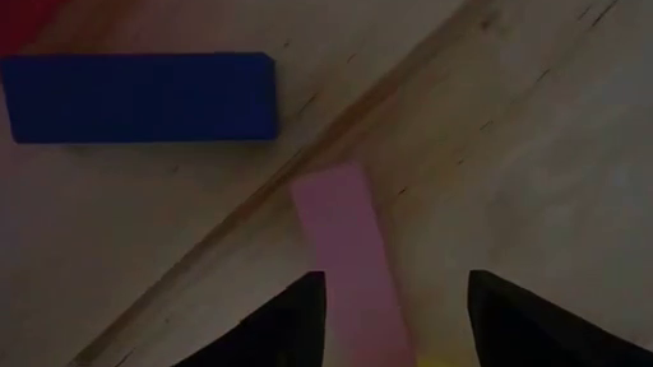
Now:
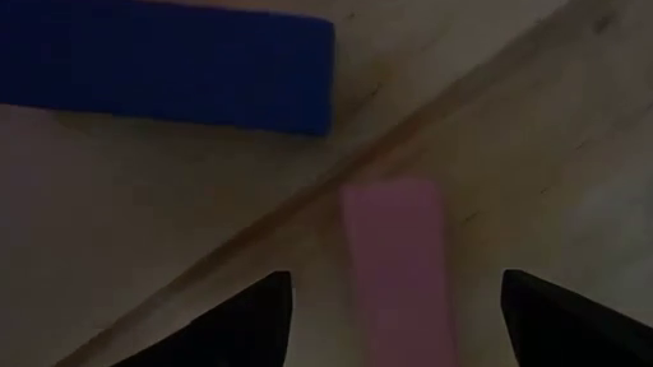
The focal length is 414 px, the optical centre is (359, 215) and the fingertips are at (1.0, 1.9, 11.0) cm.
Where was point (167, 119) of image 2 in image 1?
[153, 142]
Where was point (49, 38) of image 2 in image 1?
[57, 93]
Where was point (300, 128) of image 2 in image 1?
[253, 136]
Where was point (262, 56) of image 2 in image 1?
[218, 86]
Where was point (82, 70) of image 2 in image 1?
[85, 113]
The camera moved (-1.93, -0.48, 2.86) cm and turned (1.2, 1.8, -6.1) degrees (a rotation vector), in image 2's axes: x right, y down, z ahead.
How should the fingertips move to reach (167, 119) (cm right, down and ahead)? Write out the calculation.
Same point in image 1: (153, 142)
Lens distortion: small
With the camera's turn undone = (153, 142) rotated by (-1.2, -1.8, 6.1) degrees = (146, 127)
Shift in x = 146 - 167 = -21 px
Pixels from centre = 146 - 359 = -213 px
Depth = (focal length * move right - pixels from centre * move ahead) / shift = (414 * (-1.93) - (-213) * 2.86) / (-21) = (-799.02 - (-609.18)) / (-21) = -189.84 / (-21) = 9.0 cm
Right of the camera = (x - centre x) * depth / focal length = (167 - 359) * 9.0 / 414 = -4.2 cm
Down from the camera = (y - centre y) * depth / focal length = (119 - 215) * 9.0 / 414 = -2.1 cm
Offset = (right, down, depth) - fingertips = (-4.2, -2.1, 9.0) - (1.0, 1.9, 11.0) = (-5.2, -4.0, -2.0) cm
Would the fingertips close on that exact spot? no
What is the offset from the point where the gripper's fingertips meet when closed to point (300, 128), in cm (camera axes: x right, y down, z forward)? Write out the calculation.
Same point in image 1: (253, 136)
Lens distortion: small
With the camera's turn undone = (253, 136) rotated by (-1.2, -1.8, 6.1) degrees = (248, 133)
Shift in x = 248 - 300 = -52 px
Pixels from centre = 248 - 359 = -111 px
Depth = (focal length * move right - pixels from centre * move ahead) / shift = (414 * (-1.93) - (-111) * 2.86) / (-52) = (-799.02 - (-317.46)) / (-52) = -481.56 / (-52) = 9.3 cm
Right of the camera = (x - centre x) * depth / focal length = (300 - 359) * 9.3 / 414 = -1.3 cm
Down from the camera = (y - centre y) * depth / focal length = (128 - 215) * 9.3 / 414 = -2.0 cm
Offset = (right, down, depth) - fingertips = (-1.3, -2.0, 9.3) - (1.0, 1.9, 11.0) = (-2.3, -3.9, -1.7) cm
Would the fingertips close on that exact spot? no
